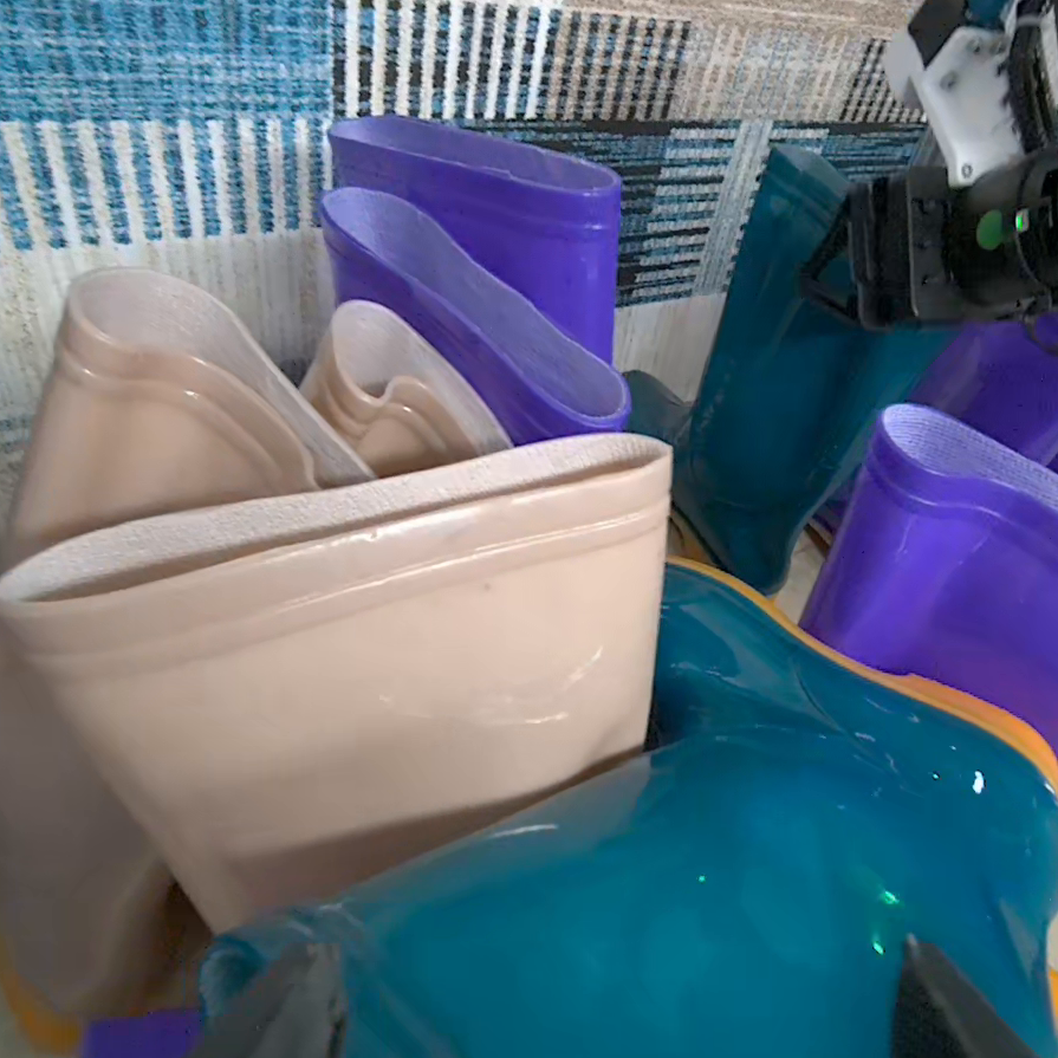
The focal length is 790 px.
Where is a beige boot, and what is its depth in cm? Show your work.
Pixel: (339, 668)
Opposite edges: (92, 753), (662, 563)
Size in the image = √((662 - 92)² + (753 - 563)²) = 601 px
True size ≈ 15.2 cm
Distance from the camera = focal length × true size / size in the image = 790 × 15.2 / 601 = 20.0 cm
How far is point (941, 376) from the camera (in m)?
0.49
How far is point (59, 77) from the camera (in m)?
0.36
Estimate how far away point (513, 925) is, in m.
0.17
